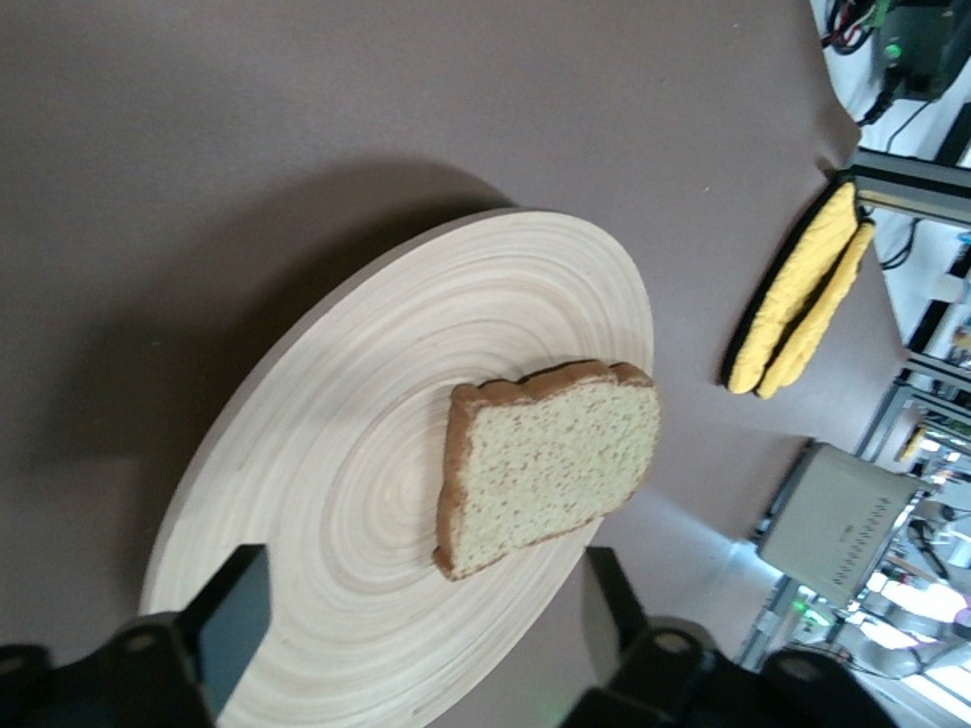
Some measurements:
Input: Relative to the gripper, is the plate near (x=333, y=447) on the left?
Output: Yes
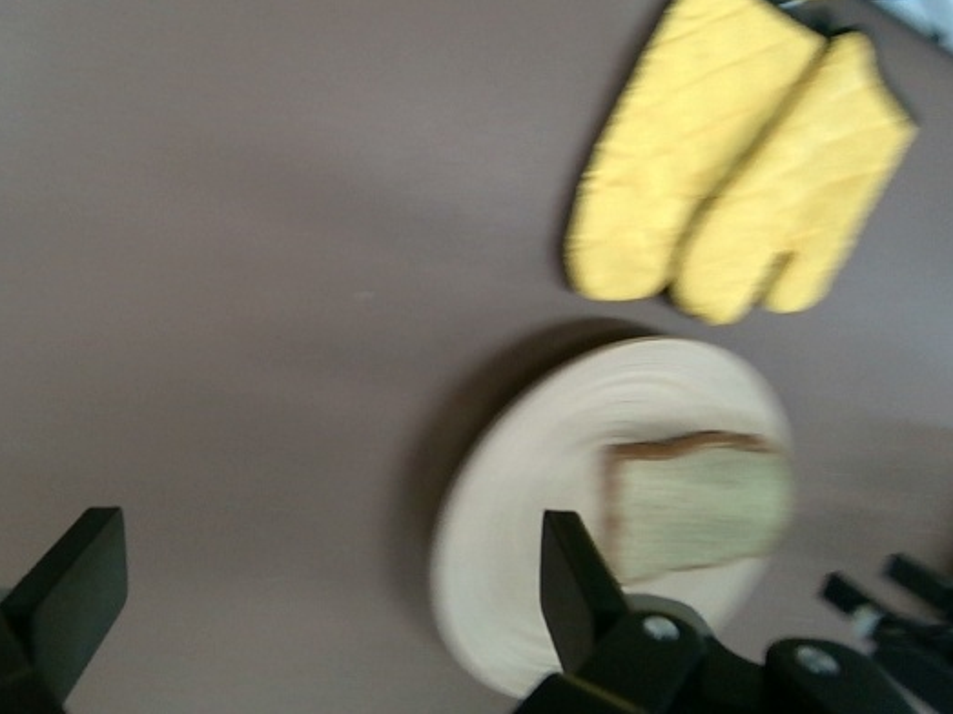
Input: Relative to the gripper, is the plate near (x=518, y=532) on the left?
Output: No
